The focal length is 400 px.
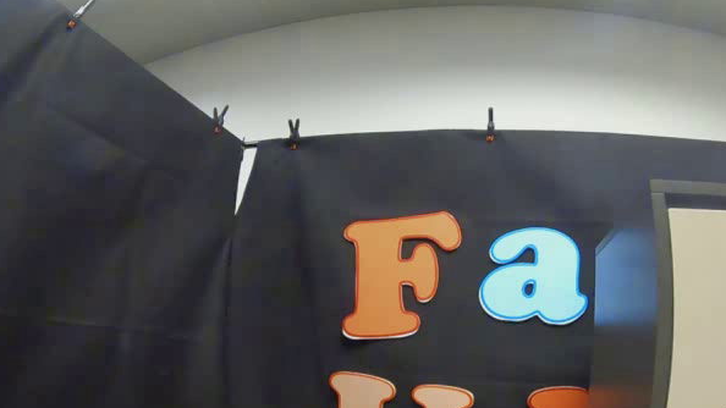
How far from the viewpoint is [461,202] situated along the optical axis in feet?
2.883

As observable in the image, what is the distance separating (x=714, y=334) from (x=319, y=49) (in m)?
2.100

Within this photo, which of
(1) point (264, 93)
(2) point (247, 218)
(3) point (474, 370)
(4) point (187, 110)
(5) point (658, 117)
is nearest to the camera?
(3) point (474, 370)

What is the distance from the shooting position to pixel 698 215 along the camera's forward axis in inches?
11.03

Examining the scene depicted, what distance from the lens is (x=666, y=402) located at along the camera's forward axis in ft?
0.741

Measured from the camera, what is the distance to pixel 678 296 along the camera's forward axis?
260 mm

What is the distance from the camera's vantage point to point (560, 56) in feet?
4.891

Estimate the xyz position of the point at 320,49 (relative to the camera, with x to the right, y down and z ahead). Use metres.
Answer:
(-0.256, -0.938, 1.937)

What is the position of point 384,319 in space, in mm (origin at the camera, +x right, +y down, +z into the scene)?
(41, 280, 801)

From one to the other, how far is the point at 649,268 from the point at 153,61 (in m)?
3.201

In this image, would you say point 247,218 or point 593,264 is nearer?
point 593,264

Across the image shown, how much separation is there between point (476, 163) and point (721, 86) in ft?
4.854

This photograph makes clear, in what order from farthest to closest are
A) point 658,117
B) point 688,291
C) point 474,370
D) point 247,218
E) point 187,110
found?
point 658,117
point 247,218
point 187,110
point 474,370
point 688,291

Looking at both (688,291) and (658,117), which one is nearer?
(688,291)

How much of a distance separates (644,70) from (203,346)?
201.0 cm

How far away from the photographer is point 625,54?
4.531 ft

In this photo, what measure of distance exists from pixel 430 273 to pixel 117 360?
695 mm

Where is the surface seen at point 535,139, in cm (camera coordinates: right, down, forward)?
(42.4, -19.2, 89.4)

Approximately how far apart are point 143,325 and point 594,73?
6.126 feet

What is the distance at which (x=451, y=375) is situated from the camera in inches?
27.17

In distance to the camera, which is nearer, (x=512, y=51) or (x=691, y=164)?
(x=691, y=164)

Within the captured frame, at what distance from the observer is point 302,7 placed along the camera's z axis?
200.3 centimetres

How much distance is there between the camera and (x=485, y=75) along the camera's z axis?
1.583 metres
